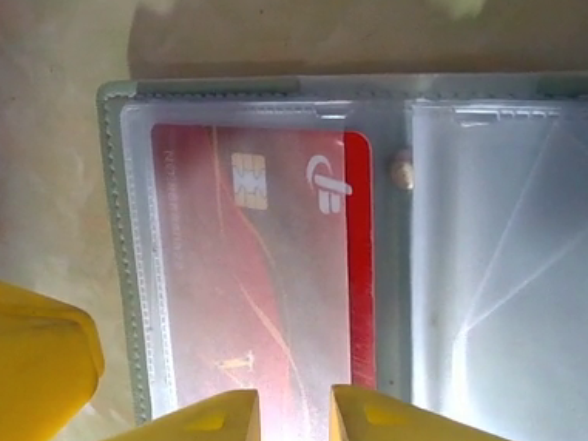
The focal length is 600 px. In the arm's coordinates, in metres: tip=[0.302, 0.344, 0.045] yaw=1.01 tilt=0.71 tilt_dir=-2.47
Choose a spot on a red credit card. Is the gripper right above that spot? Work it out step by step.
Red credit card: pixel (264, 207)
Spot straight below the gripper: (366, 362)
Offset right in the image: about -0.021 m
Offset up in the image: about 0.027 m
Image right, in the arm's axes = (cos(yaw), sin(yaw)) = (cos(1.01), sin(1.01)) = (0.532, 0.847)
Image up, in the arm's axes = (-sin(yaw), cos(yaw)) = (-0.847, 0.532)
Move = offset right * image right + offset up * image up = -0.021 * (0.532, 0.847) + 0.027 * (-0.847, 0.532) = (-0.034, -0.003) m
Goal = tip + move = (0.302, 0.344) + (-0.034, -0.003) = (0.268, 0.341) m
Length of the move = sqrt((-0.034)^2 + (-0.003)^2) = 0.034 m
Lined up (within 0.02 m)? 0.034 >= 0.02, so no
